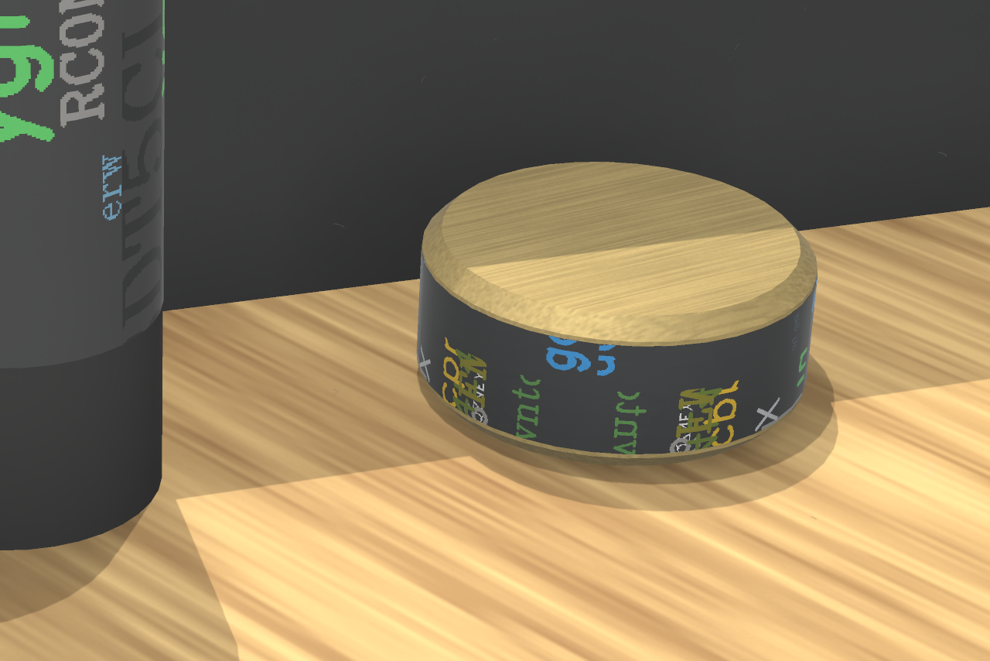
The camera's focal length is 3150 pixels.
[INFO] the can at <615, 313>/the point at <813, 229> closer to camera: can at <615, 313>
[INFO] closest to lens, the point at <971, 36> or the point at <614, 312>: point at <614, 312>
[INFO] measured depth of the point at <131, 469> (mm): 620
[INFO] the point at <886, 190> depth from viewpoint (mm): 768
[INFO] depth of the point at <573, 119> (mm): 726
